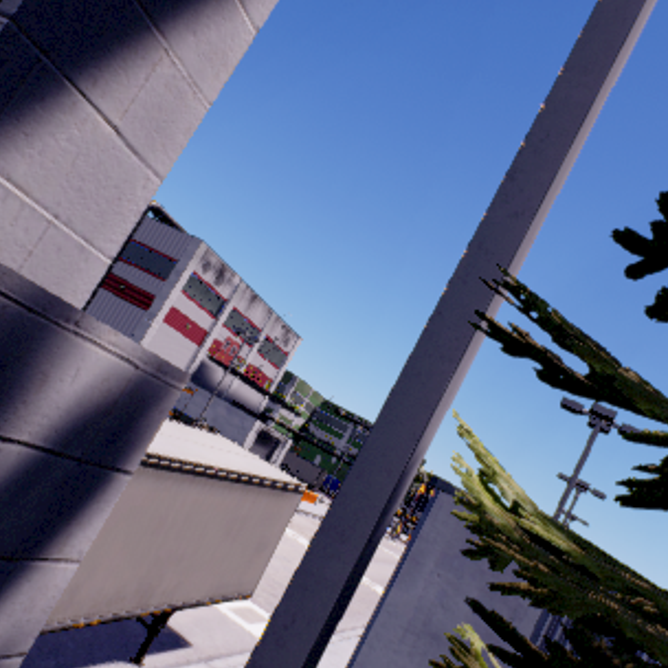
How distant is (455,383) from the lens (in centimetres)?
258

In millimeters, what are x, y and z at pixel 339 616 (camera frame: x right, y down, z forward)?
(16, 972, 2474)

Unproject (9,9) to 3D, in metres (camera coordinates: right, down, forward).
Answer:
(-0.52, -0.52, 1.10)

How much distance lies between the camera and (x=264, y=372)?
73.7 m

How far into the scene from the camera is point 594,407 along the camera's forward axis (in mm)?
20350

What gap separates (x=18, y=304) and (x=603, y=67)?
2.47m

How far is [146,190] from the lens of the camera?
4.96ft

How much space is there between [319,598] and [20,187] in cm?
170

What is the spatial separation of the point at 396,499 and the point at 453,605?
2.57 meters

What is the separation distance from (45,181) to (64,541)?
72 centimetres

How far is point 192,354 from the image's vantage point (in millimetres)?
60727

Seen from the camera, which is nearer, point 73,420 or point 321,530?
point 73,420

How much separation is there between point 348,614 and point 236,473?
18.7 m

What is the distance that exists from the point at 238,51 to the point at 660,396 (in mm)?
1150

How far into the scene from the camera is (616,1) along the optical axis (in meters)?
2.81

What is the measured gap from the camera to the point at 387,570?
183ft

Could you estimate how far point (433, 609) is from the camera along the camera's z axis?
4.74 metres

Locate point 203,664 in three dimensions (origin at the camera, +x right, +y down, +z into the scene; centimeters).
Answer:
(-265, 664, 1440)

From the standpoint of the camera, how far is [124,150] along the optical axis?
1.41 meters
